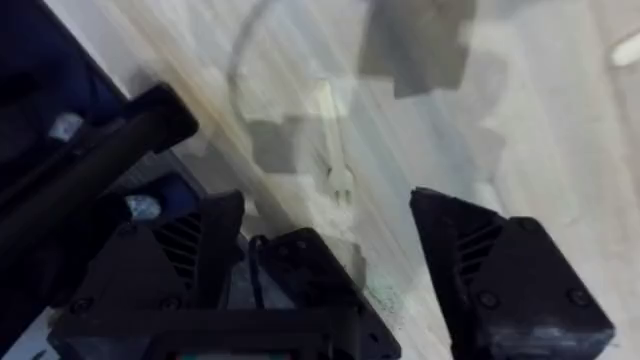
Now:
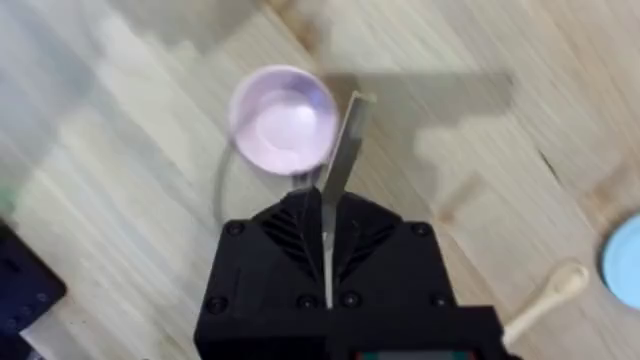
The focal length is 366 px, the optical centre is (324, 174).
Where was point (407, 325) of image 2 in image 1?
on the gripper
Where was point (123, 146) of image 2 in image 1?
out of view
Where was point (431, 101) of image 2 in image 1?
out of view
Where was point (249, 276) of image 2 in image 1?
on the gripper
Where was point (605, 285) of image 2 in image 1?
out of view
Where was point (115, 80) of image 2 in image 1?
out of view
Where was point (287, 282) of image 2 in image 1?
on the gripper
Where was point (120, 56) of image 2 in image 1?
out of view
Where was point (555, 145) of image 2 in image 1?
out of view
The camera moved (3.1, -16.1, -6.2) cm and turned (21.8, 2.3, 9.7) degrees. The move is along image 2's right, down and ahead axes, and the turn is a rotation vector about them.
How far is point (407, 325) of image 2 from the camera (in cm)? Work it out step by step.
Match in image 1: it moves with the camera, so can't triangulate
Depth by eye ~ 10.0 cm
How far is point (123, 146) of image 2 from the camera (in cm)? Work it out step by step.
Match in image 1: out of view, so can't triangulate
Depth by eye ~ 29.1 cm
